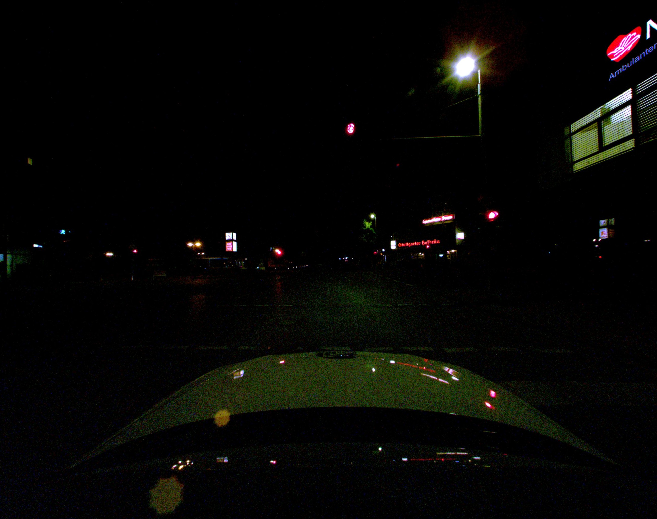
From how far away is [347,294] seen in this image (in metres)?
10.9

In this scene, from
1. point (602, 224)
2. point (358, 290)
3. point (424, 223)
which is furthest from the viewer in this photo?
point (424, 223)

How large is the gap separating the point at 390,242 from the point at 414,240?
1016cm

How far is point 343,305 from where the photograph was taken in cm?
818

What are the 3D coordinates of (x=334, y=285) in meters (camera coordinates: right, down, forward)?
(0.10, 1.65, 14.86)

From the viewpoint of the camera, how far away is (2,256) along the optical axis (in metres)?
12.1

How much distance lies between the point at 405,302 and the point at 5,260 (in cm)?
1897

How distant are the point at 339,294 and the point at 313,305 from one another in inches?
101

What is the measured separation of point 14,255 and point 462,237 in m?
38.7

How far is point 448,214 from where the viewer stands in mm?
33750

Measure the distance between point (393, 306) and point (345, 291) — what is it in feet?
12.8

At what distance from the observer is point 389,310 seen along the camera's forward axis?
739 centimetres

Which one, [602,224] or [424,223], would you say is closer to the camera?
[602,224]

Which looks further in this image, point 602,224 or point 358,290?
point 602,224

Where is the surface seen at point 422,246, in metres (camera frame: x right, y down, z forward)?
(13.29, -1.71, 36.73)

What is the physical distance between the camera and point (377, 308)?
7.71m

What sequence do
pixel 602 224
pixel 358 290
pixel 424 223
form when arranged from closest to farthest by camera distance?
1. pixel 358 290
2. pixel 602 224
3. pixel 424 223

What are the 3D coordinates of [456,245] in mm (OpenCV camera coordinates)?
(17326, -1788, 34425)

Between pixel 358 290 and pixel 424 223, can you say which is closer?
pixel 358 290

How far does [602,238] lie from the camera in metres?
13.4

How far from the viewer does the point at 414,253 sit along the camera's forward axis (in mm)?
43192

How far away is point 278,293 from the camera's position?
11.5 meters

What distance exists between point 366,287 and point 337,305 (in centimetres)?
558
